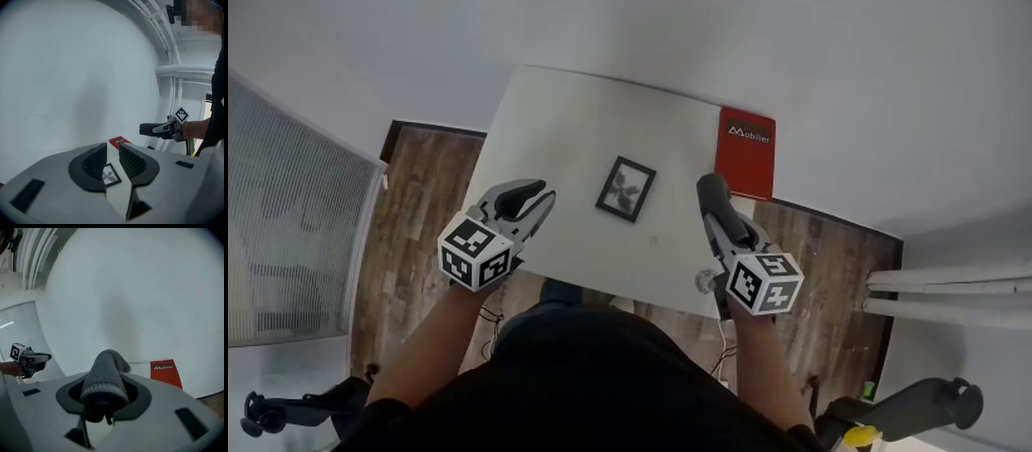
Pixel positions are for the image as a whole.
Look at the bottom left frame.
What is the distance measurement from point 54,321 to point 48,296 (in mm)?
524

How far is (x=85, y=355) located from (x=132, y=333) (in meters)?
0.66

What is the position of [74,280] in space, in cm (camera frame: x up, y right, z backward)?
(63.4, -38.0, -48.6)

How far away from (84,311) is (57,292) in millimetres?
672

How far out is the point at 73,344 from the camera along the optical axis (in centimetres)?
83.3

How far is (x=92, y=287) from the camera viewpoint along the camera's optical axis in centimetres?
45.4

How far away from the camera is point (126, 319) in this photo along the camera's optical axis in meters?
0.45

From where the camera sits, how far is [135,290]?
0.35 m

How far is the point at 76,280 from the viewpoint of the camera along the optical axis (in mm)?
478

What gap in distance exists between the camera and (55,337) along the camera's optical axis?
0.93 m

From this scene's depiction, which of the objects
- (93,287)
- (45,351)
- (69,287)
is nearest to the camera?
(93,287)

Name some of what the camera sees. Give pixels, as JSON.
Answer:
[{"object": "grey cloth", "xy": [104, 376]}]

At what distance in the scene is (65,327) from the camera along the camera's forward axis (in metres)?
0.79

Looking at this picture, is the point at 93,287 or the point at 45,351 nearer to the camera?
the point at 93,287

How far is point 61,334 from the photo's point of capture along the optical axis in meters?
0.85

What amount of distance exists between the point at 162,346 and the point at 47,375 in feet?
6.49

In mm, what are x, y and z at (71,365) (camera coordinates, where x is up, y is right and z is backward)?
(-476, -742, -1052)

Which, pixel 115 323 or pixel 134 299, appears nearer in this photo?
pixel 134 299
